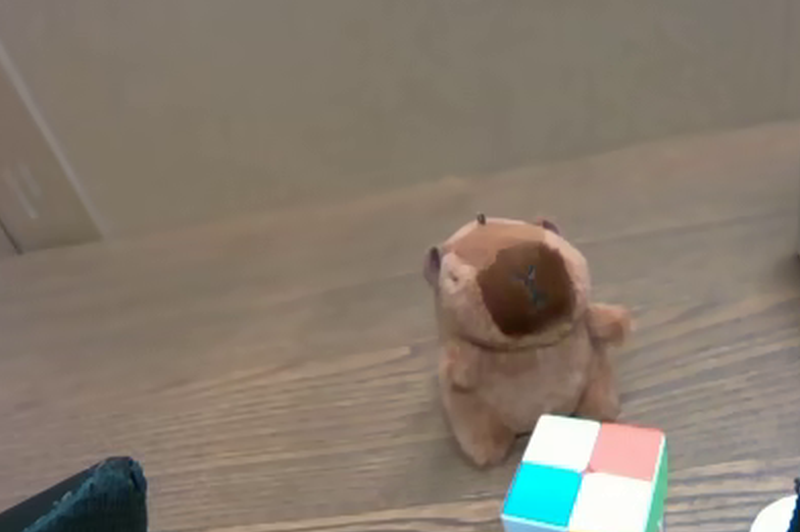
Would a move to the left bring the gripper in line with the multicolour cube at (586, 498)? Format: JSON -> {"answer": false}
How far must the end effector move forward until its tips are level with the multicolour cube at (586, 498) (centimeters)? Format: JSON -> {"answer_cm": 9.8}
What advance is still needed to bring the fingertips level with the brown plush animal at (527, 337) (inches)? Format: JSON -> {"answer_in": 6.5}
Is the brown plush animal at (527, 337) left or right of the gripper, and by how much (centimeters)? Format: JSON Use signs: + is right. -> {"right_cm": 2.3}
